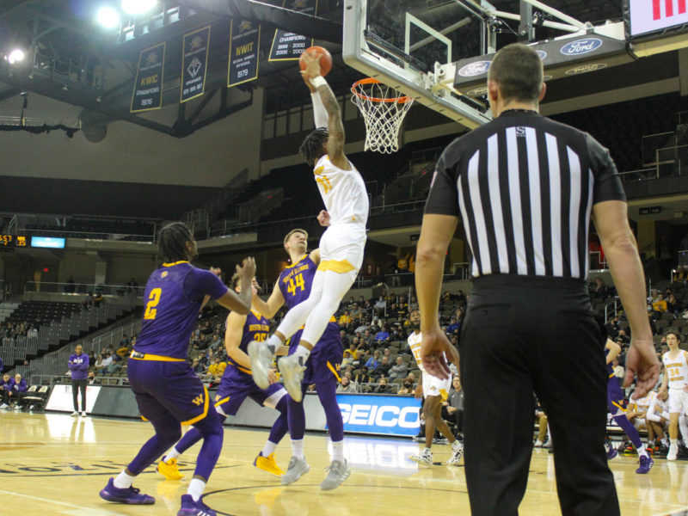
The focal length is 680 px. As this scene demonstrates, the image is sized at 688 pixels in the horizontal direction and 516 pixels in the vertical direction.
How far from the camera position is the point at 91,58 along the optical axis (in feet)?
87.0

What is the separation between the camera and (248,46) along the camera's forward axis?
19.6 m

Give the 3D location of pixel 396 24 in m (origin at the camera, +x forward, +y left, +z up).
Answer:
(8.32, -0.65, 2.86)

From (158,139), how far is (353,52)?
29.2 m

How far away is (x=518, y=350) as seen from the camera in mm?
2157

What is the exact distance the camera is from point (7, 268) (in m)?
36.8

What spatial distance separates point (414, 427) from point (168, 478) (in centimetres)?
809

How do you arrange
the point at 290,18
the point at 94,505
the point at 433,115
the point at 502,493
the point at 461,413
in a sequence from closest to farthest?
the point at 502,493 → the point at 94,505 → the point at 461,413 → the point at 290,18 → the point at 433,115

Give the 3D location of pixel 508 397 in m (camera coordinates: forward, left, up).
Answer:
(2.18, -0.53, -0.45)

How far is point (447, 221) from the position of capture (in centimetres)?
237

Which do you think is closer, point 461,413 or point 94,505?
point 94,505

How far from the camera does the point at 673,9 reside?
23.0ft

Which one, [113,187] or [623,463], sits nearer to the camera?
[623,463]

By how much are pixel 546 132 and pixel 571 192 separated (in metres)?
0.24

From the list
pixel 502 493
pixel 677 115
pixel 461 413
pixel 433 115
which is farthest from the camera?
pixel 433 115

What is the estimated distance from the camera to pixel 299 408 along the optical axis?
5.86 meters

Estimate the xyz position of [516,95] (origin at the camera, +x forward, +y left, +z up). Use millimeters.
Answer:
(2472, -627, 590)

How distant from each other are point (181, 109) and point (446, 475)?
2887 centimetres

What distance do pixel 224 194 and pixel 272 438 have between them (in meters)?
29.0

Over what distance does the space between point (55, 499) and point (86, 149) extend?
3272cm

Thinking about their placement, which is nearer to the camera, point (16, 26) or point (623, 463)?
point (623, 463)

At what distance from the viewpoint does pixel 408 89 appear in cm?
841

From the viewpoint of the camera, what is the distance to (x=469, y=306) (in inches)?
91.6
